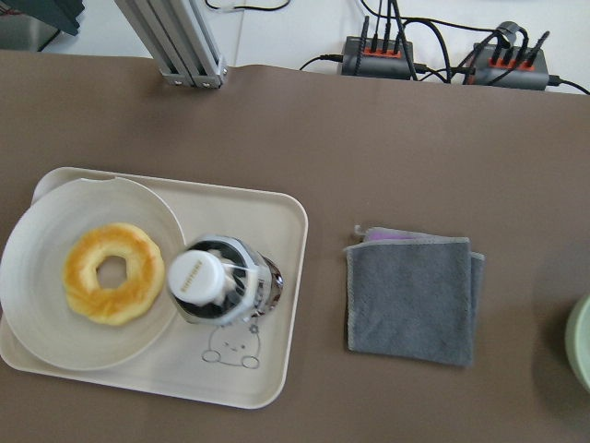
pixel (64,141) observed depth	50 cm
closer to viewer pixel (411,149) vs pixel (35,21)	Pixel (411,149)
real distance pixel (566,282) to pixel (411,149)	21 cm
